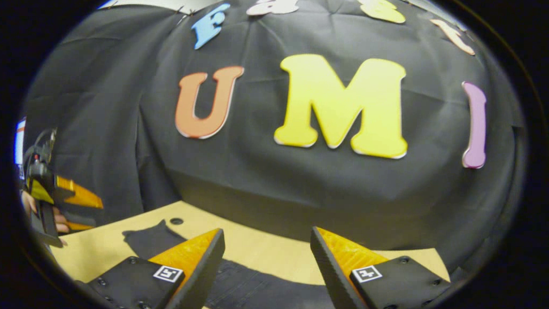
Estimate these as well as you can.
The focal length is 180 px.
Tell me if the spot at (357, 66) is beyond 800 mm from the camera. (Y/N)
N

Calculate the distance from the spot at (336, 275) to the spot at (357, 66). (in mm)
approx. 559 mm

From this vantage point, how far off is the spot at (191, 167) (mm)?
approx. 624 mm

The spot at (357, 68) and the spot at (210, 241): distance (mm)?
approx. 567 mm

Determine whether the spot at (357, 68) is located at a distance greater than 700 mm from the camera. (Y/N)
N

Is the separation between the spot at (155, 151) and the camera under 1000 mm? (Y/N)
Y

